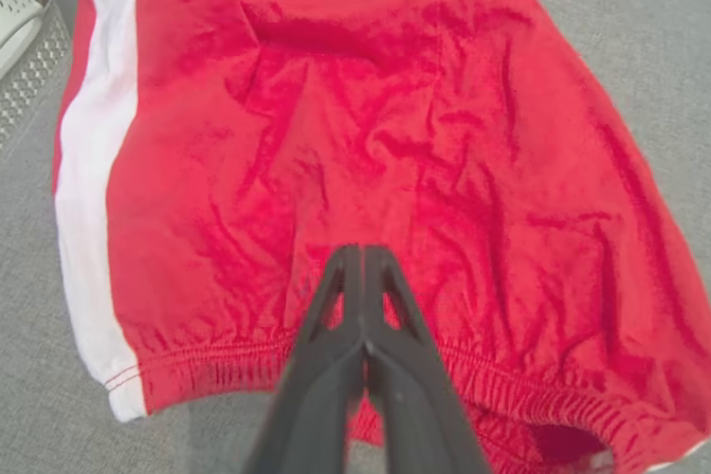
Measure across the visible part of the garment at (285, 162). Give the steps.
True size: about 24.9 cm
Edges: (61, 119), (682, 239)
Size in pixels = sqrt((682 - 61)^2 + (239 - 119)^2) = 632 px
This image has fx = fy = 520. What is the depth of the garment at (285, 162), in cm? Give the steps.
Distance from the camera = focal length * true size / size in pixels = 520 * 24.9 / 632 = 20.5 cm
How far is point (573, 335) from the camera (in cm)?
19.2
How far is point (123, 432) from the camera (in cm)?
18.8
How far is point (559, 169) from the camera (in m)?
0.197
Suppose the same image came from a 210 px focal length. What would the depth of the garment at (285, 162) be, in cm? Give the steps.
Distance from the camera = focal length * true size / size in pixels = 210 * 24.9 / 632 = 8.3 cm
